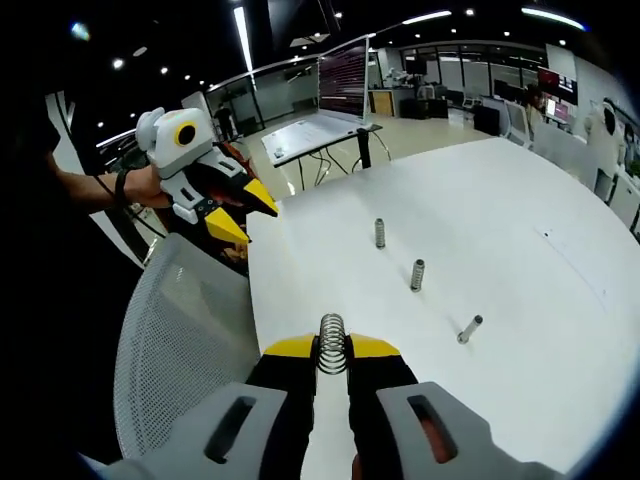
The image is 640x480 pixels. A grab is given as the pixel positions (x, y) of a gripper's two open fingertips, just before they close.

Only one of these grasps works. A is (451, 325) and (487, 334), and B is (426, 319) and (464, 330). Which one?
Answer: A

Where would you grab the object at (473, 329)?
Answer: [[458, 350], [479, 312]]

